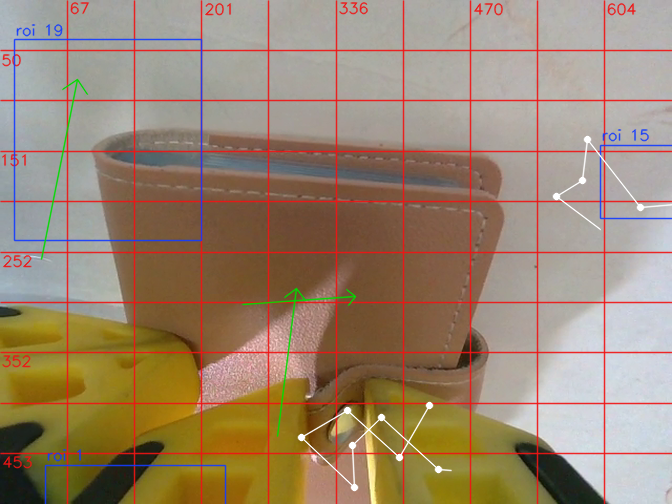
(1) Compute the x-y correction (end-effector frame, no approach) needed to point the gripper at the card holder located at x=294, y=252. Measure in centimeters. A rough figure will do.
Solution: 1 cm to the left and 4 cm up in the end effector's frame.
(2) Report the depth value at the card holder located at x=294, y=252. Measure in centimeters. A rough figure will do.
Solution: 8 cm from the camera.
